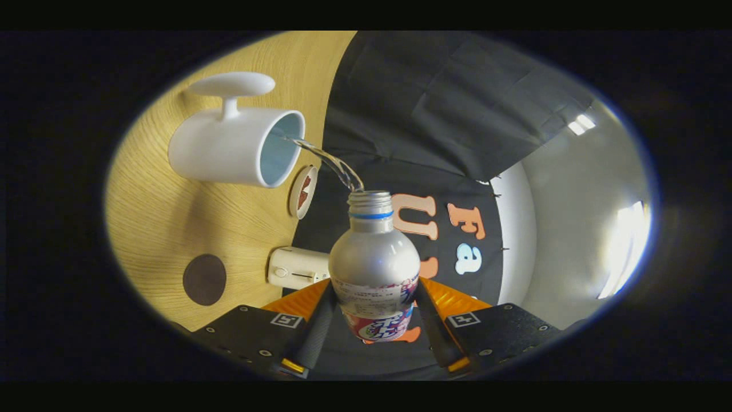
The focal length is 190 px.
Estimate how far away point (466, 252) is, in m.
0.88
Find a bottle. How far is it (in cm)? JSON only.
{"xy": [374, 256], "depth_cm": 10.3}
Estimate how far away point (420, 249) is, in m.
0.85
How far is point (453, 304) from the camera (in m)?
0.09
